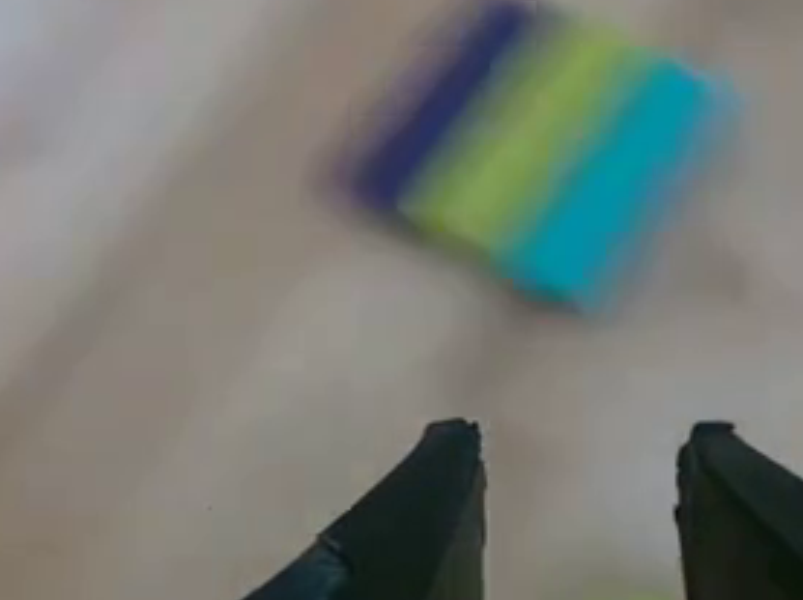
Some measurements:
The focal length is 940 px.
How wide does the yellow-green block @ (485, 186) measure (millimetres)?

28 millimetres

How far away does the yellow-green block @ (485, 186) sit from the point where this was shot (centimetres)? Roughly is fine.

25 centimetres

